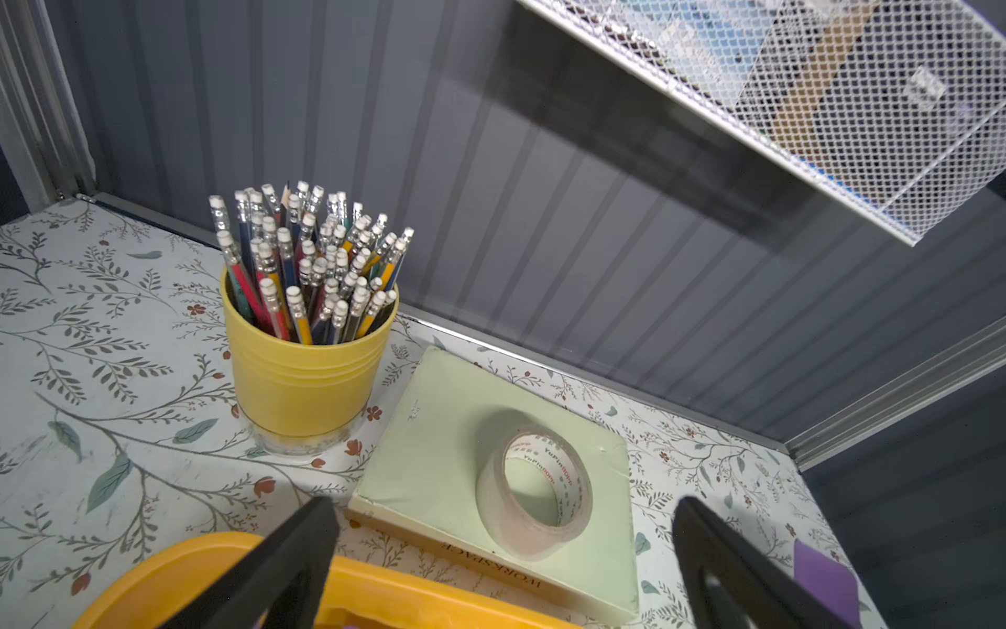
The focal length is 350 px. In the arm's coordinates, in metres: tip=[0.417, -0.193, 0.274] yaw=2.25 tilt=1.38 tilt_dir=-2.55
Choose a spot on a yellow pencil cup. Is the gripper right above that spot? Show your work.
Yellow pencil cup: pixel (302, 387)
Spot straight below the gripper: below the image
Offset right in the image ≈ -0.087 m
Offset up in the image ≈ 0.119 m
Image right, in the arm's axes = (cos(yaw), sin(yaw)) = (cos(2.25), sin(2.25)) = (-0.628, 0.778)
Image up, in the arm's axes = (-sin(yaw), cos(yaw)) = (-0.778, -0.628)
Move = offset right · image right + offset up · image up = -0.087 · (-0.628, 0.778) + 0.119 · (-0.778, -0.628) = (-0.038, -0.142) m
Target = tip + move = (0.417, -0.193) + (-0.038, -0.142) = (0.379, -0.335) m
Length of the move = √((-0.038)² + (-0.142)²) = 0.147 m
Lined up (within 0.02 m)? 0.147 ≥ 0.02, so no
